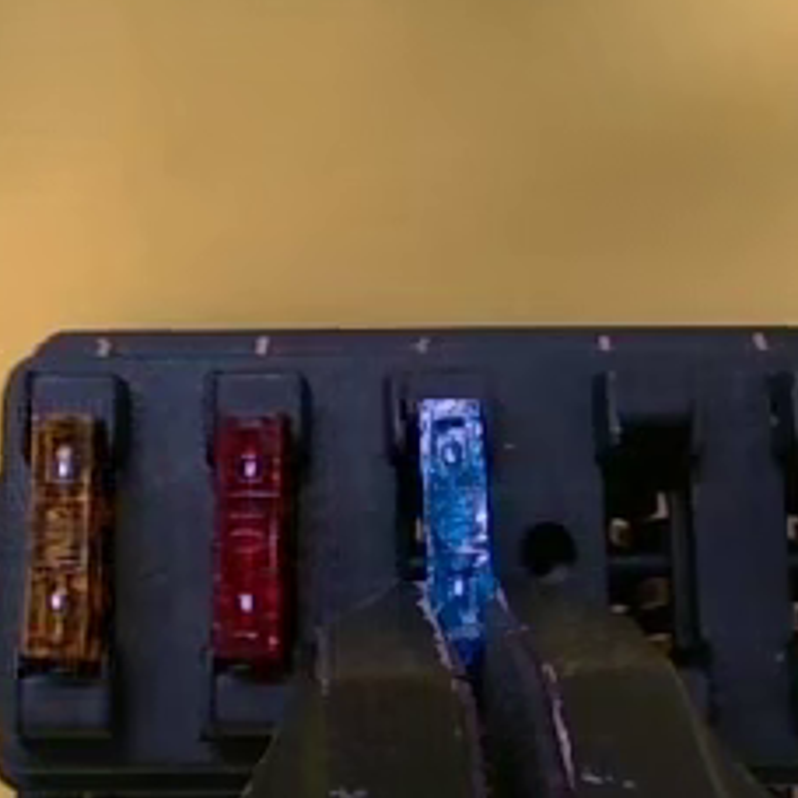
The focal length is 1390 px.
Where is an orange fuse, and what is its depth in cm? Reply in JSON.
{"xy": [61, 533], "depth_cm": 11.0}
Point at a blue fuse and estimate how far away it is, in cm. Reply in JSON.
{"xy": [446, 481], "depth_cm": 10.9}
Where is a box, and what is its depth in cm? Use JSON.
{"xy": [519, 589], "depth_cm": 10.2}
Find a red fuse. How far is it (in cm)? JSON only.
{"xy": [246, 533], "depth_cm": 10.9}
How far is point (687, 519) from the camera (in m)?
0.114
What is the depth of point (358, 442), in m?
0.115
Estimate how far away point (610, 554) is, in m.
0.114
